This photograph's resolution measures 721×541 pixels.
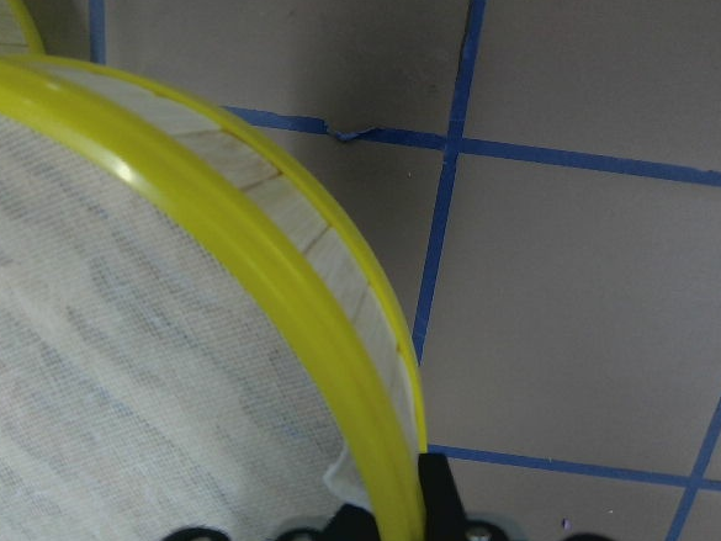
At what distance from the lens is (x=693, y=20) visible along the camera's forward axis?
1.153ft

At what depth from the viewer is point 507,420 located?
1.464 ft

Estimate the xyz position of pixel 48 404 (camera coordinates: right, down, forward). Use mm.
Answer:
(-88, 38, 160)

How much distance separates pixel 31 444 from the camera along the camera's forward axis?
0.164m

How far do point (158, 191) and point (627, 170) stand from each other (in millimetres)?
356

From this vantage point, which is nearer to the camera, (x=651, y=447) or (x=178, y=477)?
(x=178, y=477)

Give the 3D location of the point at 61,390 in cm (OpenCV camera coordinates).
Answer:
(-8.3, 3.3, 15.9)

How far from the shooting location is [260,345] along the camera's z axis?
5.91 inches

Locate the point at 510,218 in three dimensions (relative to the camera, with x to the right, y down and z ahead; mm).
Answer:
(103, -36, 395)

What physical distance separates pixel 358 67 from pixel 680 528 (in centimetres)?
44.7

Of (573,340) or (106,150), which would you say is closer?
(106,150)

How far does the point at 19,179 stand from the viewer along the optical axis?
0.140 metres

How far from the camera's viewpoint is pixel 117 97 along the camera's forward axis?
0.370 ft

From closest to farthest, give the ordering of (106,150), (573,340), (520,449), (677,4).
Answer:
(106,150) < (677,4) < (573,340) < (520,449)

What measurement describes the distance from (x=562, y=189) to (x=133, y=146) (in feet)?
1.106

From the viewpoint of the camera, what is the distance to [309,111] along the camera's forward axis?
379 millimetres

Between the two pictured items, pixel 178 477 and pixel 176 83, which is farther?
pixel 176 83

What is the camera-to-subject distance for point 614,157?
379 millimetres

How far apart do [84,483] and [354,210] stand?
266mm

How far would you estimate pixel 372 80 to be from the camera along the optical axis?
371 millimetres

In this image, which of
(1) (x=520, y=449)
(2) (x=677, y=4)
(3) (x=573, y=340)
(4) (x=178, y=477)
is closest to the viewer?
(4) (x=178, y=477)

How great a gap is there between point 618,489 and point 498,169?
28.2 centimetres

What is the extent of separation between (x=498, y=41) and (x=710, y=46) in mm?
131
